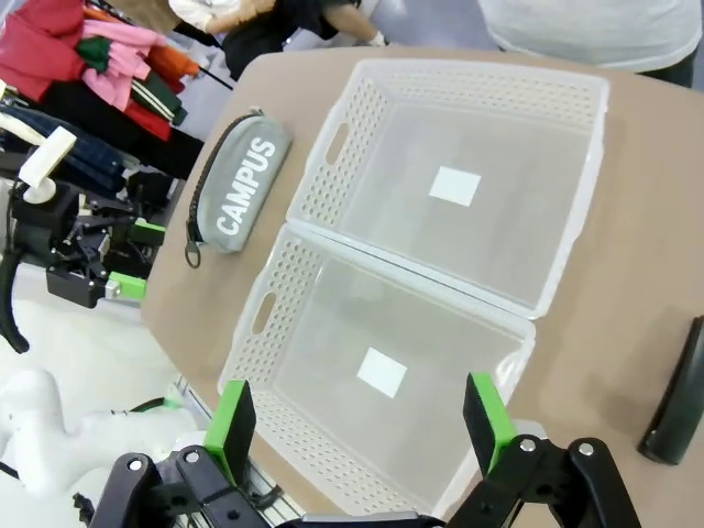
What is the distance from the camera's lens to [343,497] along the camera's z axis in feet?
1.038

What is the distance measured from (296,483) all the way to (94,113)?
1.536 meters

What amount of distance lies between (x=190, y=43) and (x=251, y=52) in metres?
1.549

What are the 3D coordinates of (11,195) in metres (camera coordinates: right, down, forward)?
(-0.315, -0.070, 0.265)

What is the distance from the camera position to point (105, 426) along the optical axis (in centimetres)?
58.2

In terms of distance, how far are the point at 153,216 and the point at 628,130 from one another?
3.044 m

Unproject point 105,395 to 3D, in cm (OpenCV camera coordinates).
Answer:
(-117.8, 59.3, 157.6)

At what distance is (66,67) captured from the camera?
1053mm

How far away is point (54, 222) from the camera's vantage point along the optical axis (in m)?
0.306

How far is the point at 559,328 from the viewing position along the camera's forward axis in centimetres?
31.1

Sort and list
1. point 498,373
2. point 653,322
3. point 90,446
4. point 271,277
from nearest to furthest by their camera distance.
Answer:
1. point 653,322
2. point 498,373
3. point 271,277
4. point 90,446

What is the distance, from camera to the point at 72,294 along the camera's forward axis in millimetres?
319

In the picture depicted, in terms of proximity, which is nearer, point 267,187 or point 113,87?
point 267,187

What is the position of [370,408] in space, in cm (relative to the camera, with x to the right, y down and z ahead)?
(1.8, 14.3, 39.8)

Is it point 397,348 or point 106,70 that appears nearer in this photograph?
point 397,348

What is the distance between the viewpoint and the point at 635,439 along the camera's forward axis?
0.806 ft

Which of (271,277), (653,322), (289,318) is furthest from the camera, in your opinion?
(289,318)

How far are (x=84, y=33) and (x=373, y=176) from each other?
1432 millimetres

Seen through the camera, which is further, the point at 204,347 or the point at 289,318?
the point at 204,347

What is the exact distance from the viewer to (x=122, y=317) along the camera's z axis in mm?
1617

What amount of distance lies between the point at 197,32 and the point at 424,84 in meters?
2.663

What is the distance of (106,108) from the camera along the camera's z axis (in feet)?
4.213

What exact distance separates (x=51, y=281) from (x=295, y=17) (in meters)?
1.685
